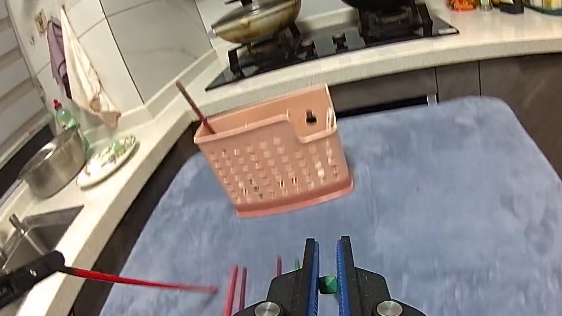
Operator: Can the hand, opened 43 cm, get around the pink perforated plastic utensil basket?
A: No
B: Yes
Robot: B
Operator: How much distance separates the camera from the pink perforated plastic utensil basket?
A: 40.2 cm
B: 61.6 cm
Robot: A
